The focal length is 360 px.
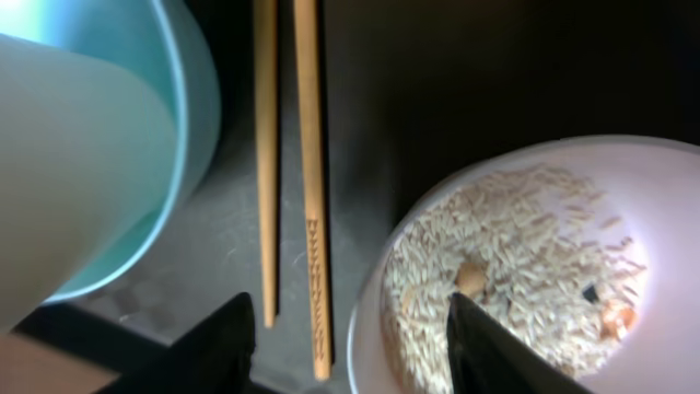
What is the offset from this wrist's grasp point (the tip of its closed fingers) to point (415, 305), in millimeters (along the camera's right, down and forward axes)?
(24, 4, 30)

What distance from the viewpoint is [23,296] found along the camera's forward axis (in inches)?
2.78

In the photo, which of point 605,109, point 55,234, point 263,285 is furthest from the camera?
point 263,285

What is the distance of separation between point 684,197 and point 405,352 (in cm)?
10.1

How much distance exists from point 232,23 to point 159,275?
10.8cm

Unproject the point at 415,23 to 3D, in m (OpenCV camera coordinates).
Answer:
(0.023, -0.057, 0.118)

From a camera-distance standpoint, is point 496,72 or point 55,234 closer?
point 55,234

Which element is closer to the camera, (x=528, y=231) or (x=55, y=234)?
(x=55, y=234)

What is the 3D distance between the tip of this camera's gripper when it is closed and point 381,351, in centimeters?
3.9

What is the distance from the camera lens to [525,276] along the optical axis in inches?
4.88

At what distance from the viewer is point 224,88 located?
0.423 ft

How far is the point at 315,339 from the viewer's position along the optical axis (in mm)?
149

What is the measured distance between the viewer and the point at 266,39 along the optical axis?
0.394ft

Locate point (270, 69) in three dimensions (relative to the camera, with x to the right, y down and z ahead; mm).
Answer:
(-26, -44, 123)

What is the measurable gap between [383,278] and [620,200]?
8.4cm

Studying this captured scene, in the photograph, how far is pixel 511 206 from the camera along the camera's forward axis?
4.83 inches

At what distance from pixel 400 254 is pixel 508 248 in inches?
1.47

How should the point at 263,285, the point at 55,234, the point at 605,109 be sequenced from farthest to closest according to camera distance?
the point at 263,285 > the point at 605,109 > the point at 55,234

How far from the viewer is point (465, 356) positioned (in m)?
0.073

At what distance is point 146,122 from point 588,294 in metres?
0.160

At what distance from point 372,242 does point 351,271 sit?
1.6 centimetres

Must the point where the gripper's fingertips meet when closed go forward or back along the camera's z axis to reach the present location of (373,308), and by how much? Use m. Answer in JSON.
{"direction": "forward", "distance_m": 0.029}

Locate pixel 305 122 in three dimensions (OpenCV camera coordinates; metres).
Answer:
(-0.015, -0.026, 0.127)

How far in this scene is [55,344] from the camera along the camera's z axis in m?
0.157

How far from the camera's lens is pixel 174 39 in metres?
0.084

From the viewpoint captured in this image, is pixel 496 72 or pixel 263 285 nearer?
pixel 496 72

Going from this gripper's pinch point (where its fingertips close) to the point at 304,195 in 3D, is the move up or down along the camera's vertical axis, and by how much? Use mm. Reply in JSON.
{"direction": "up", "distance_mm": 35}
